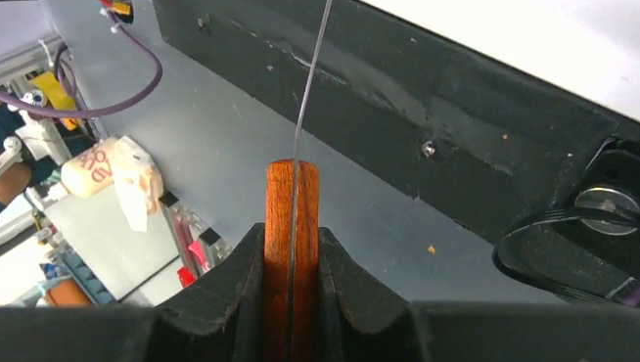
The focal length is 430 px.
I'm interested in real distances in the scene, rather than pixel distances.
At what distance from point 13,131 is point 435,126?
1.49m

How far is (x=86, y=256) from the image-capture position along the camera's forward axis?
2.41 m

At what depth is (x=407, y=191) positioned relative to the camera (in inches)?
13.34

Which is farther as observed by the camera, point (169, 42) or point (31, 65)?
point (31, 65)

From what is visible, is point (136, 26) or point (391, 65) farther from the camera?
point (136, 26)

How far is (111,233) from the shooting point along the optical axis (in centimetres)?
246.5

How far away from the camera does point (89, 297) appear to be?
244.4 centimetres

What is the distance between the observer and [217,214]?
2.263ft

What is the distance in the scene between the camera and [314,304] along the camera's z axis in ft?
0.35

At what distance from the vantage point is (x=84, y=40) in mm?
651

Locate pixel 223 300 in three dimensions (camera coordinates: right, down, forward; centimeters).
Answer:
(-1.8, 2.2, 7.8)

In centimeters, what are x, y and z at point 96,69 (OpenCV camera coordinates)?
(-37.9, -18.8, 69.7)

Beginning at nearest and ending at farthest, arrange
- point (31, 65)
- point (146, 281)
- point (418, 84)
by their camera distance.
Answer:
point (418, 84) < point (31, 65) < point (146, 281)

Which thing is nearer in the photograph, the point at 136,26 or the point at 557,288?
the point at 557,288

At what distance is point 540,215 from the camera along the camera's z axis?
265mm

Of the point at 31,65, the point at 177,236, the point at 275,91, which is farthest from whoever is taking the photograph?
the point at 177,236

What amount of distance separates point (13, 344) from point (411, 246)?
1.197 ft

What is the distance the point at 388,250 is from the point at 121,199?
579 millimetres

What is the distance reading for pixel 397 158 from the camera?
0.32m

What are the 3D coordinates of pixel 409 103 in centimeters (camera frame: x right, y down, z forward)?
(6.0, -5.2, 28.7)

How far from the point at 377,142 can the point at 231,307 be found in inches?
10.58

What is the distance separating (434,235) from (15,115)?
1.47 metres

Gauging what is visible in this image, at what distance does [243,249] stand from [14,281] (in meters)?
3.55
